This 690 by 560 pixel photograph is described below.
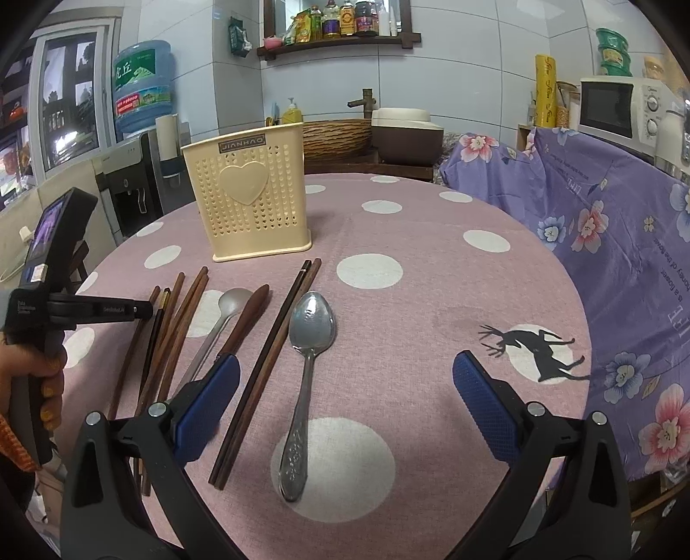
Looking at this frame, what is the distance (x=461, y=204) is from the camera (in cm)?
45.7

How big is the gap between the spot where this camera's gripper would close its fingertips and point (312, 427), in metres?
0.06

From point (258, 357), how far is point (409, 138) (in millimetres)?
735

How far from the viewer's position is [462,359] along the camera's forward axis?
0.10 metres

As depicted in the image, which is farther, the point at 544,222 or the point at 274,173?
the point at 544,222

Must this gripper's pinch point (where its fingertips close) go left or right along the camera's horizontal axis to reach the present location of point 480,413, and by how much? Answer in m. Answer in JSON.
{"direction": "right", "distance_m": 0.048}

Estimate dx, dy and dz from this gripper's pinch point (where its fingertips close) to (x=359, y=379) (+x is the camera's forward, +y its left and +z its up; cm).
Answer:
(4.5, -0.9, -3.4)

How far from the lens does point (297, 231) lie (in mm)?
315

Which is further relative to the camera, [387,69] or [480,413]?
[387,69]

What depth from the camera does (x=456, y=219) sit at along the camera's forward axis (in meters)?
0.40

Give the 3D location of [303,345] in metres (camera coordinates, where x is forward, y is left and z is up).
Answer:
(0.193, 0.032, -0.051)

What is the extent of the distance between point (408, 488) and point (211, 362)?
0.17 meters

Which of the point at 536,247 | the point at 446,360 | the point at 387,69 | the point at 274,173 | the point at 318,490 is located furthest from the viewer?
the point at 387,69

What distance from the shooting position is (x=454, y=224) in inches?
15.05

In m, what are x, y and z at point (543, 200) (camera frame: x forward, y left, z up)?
(0.707, -0.690, 0.269)

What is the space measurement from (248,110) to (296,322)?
1216mm

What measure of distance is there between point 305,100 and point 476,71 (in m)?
0.84

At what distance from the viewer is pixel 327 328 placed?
201 millimetres

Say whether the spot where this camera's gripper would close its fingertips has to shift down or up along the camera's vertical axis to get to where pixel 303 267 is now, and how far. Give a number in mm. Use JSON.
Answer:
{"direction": "up", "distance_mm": 48}

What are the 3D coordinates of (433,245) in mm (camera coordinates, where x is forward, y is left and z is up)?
(328, -113, 42)

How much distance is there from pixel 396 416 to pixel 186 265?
0.32 metres

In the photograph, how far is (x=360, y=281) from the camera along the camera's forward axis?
27.0 cm

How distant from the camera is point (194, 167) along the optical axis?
0.24 metres

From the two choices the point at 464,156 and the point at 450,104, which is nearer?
the point at 464,156

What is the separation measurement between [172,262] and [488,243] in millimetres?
449

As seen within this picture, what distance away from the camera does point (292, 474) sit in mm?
115

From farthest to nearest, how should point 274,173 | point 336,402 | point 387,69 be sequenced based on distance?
point 387,69
point 274,173
point 336,402
